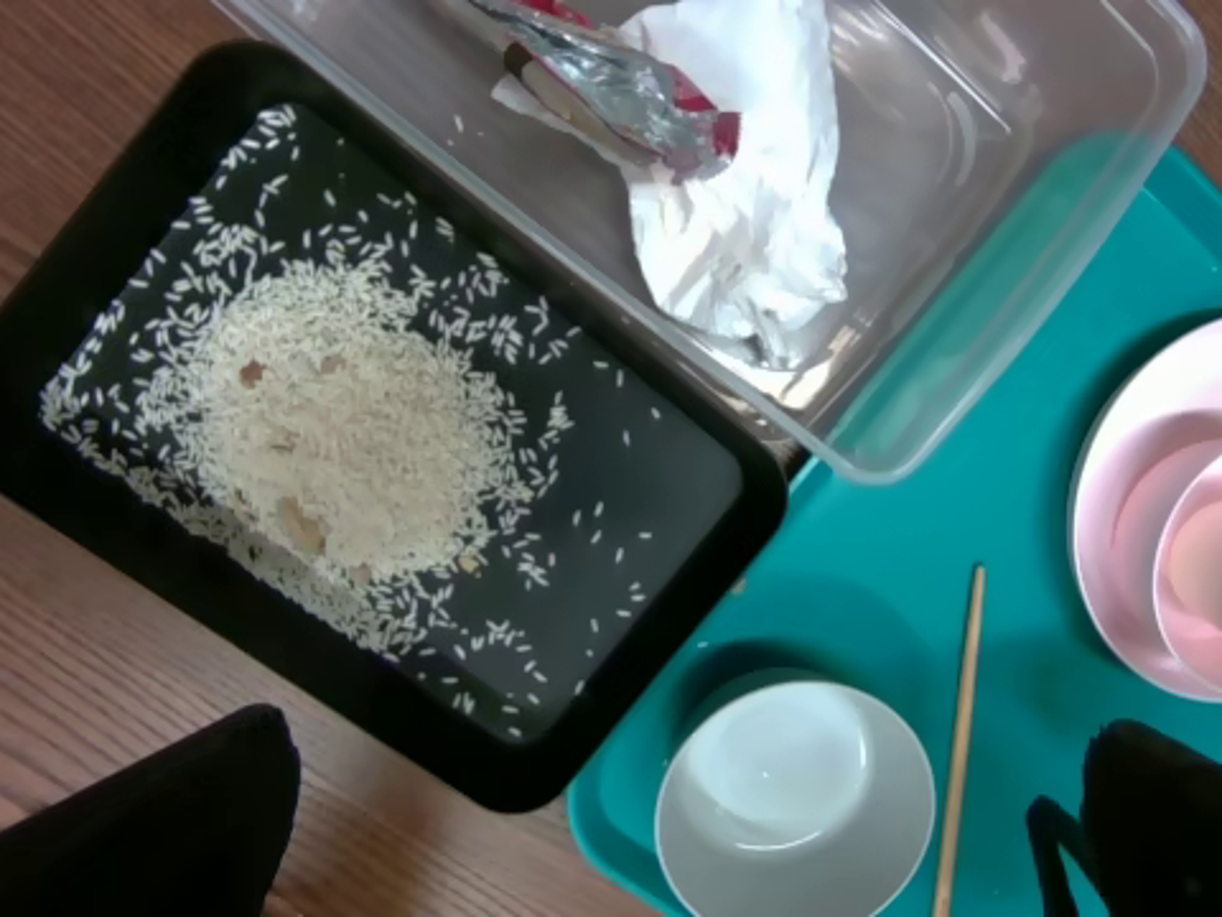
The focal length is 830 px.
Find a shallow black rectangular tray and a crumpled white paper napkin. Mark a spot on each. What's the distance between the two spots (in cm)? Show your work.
Shallow black rectangular tray: at (670, 497), depth ≈ 36.5 cm
Crumpled white paper napkin: at (744, 207), depth ≈ 32.0 cm
Offset in the image plane ≈ 11.8 cm
Depth offset = 36.5 − 32.0 = 4.5 cm
Distance = √(offset in the image plane² + depth offset²) = √(11.8² + 4.5²) = 12.6 cm
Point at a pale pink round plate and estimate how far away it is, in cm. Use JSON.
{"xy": [1129, 459], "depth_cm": 37.8}
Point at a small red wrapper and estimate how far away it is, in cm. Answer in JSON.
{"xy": [617, 92], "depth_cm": 27.4}
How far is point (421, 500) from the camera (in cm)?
34.8
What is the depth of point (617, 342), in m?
0.352
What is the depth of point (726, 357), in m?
0.349
